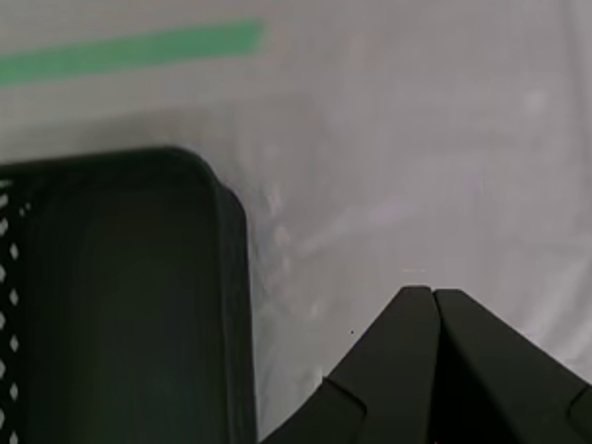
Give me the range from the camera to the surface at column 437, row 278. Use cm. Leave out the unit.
37.2

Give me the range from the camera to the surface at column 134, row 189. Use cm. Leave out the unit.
41.1

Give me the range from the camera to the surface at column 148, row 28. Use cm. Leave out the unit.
42.3

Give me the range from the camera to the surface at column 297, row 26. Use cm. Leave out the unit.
40.2

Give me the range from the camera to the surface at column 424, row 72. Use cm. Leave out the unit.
38.3

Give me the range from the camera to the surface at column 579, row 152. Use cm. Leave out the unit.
36.1

